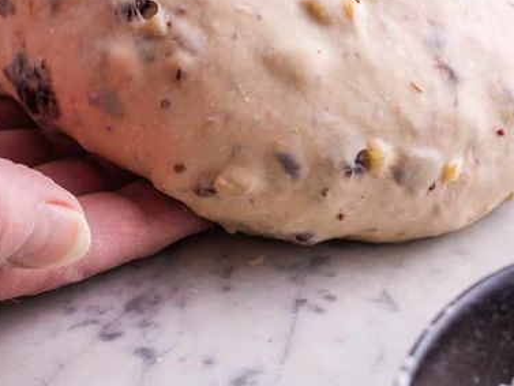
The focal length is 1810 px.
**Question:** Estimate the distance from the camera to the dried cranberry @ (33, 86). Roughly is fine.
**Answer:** Around 17 inches.

